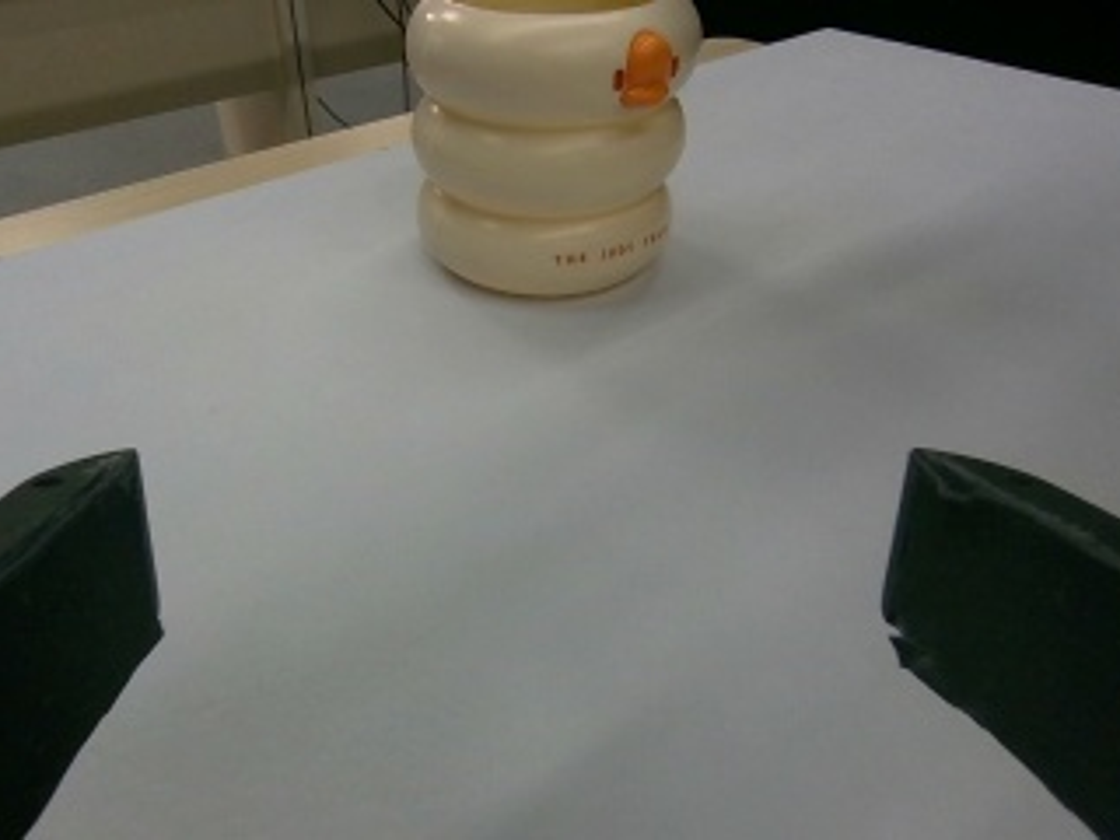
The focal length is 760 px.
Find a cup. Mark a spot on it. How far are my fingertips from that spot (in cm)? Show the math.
Where the fingertips would meet: at (523, 470), depth ≈ 11.4 cm
Cup: at (551, 148), depth ≈ 26.2 cm
Forward = object depth − fingertip depth = 26.2 − 11.4 = 14.8 cm
Right of the fingertips ≈ 2.2 cm
Down from the fingertips ≈ -10.1 cm
Straight-line distance = √(forward² + right² + down²) = √(14.8² + 2.2² + (-10.1)²) = 18.1 cm
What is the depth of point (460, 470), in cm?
23.2
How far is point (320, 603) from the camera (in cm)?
19.5
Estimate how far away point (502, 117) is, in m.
0.258
